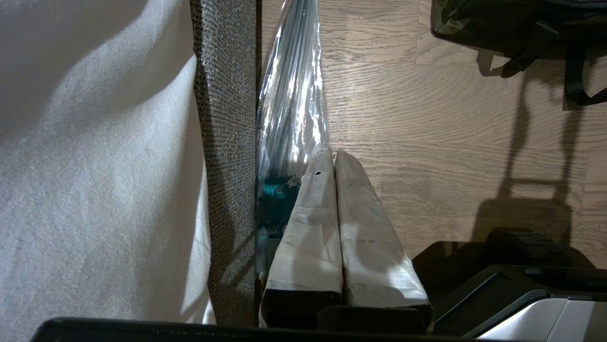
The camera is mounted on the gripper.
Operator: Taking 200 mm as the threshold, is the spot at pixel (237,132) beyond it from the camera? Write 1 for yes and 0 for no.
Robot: 1
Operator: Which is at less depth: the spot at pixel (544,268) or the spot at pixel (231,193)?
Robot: the spot at pixel (231,193)
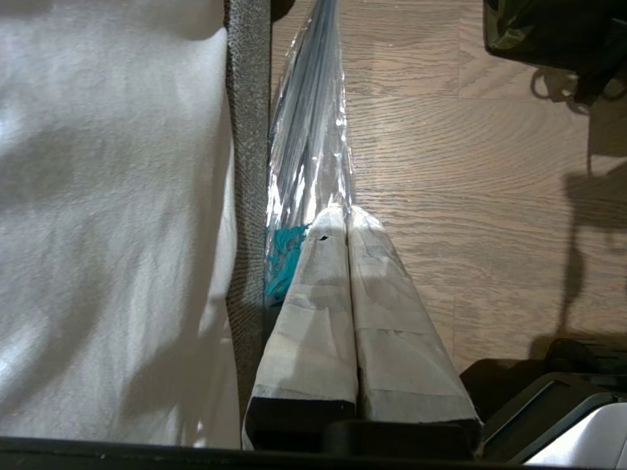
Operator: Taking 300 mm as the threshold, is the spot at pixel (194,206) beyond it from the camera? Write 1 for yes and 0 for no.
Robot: 0
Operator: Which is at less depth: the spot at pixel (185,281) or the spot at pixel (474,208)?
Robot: the spot at pixel (185,281)
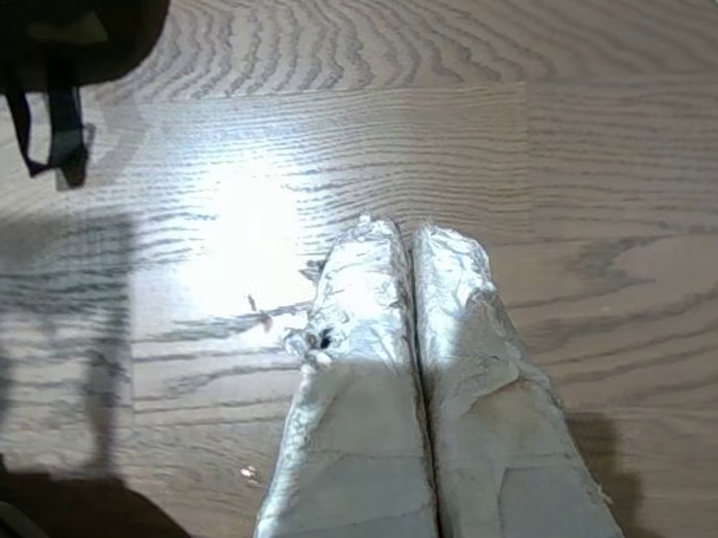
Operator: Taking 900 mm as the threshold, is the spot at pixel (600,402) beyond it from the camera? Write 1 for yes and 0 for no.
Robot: 0
